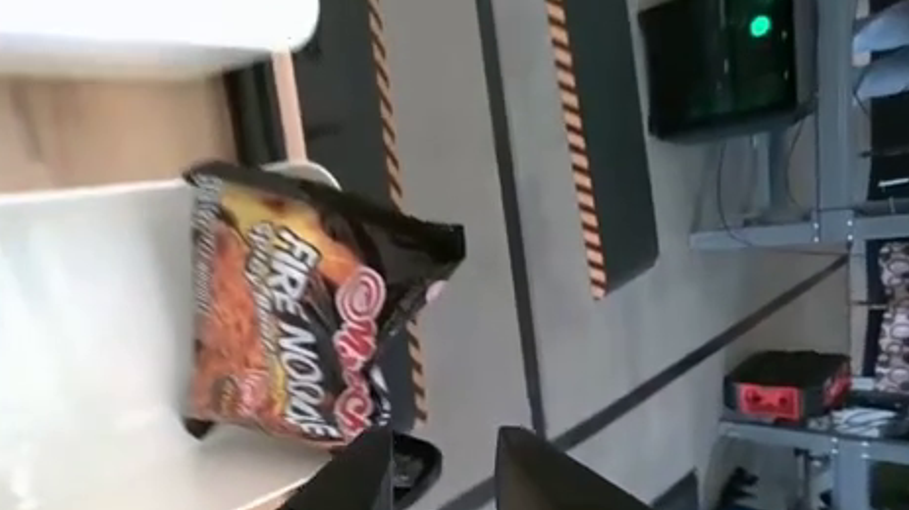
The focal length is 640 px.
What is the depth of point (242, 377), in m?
0.279
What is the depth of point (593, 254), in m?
2.094
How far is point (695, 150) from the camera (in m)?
2.587
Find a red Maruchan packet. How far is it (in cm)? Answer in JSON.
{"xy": [320, 265], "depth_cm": 24.3}
